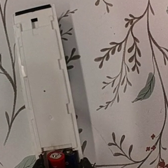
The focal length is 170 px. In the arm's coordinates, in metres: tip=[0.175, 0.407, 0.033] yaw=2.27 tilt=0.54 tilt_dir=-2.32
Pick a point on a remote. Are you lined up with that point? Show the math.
Remote: at (46, 88)
Going straight down, the gripper lands at: (61, 164)
Offset right in the image ≈ -0.007 m
Offset up in the image ≈ 0.046 m
Image right, in the arm's axes = (cos(yaw), sin(yaw)) = (cos(2.27), sin(2.27)) = (-0.644, 0.765)
Image up, in the arm's axes = (-sin(yaw), cos(yaw)) = (-0.765, -0.644)
Move = offset right · image right + offset up · image up = -0.007 · (-0.644, 0.765) + 0.046 · (-0.765, -0.644) = (-0.031, -0.035) m
New position = tip + move = (0.175, 0.407) + (-0.031, -0.035) = (0.144, 0.372) m
Distance to move = √((-0.031)² + (-0.035)²) = 0.047 m
Lined up (within 0.02 m)? 0.047 ≥ 0.02, so no
